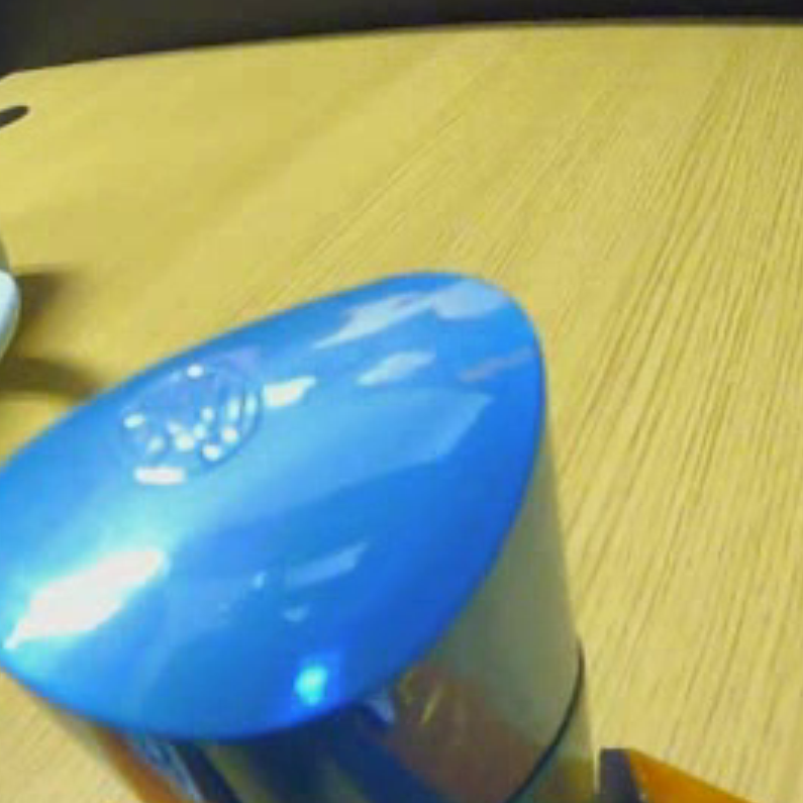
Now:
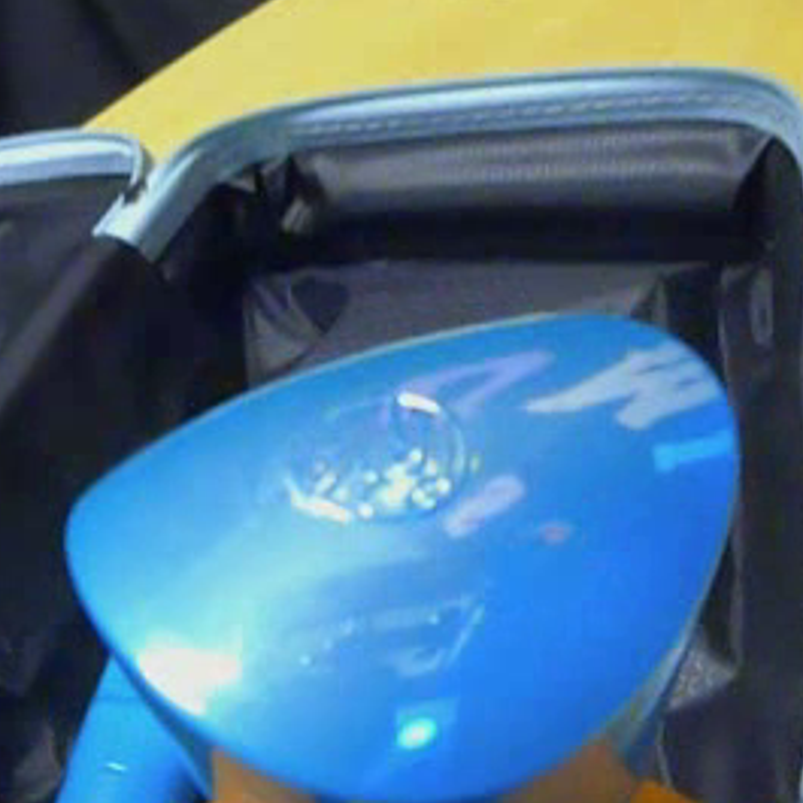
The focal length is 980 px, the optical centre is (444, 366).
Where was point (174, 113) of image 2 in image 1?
out of view
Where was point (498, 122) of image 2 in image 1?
out of view
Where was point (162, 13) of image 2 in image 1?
out of view
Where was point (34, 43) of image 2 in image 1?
out of view
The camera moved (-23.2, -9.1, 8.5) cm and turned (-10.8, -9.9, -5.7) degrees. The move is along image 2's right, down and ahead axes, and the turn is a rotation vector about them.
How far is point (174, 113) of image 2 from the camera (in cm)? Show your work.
Match in image 1: out of view, so can't triangulate
Depth ≈ 55.4 cm
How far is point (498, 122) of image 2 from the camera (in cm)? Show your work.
Match in image 1: out of view, so can't triangulate
Depth ≈ 32.4 cm
